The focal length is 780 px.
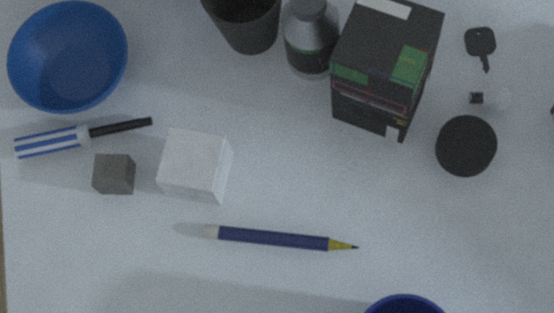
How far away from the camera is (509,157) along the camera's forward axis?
694mm

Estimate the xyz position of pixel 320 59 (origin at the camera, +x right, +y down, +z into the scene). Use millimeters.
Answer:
(39, -85, 689)

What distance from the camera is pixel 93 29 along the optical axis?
0.75 metres

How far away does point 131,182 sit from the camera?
2.318ft

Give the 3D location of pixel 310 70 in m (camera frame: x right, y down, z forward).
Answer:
(0.030, -0.078, 0.709)

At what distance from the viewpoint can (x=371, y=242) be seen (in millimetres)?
681

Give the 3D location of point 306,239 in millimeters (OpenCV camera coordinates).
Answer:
(26, 71, 674)

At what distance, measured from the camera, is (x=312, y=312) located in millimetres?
667

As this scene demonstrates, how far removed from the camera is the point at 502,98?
0.69m

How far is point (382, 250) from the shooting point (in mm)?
678

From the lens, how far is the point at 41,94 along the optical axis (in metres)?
0.73

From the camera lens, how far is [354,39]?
1.969 feet
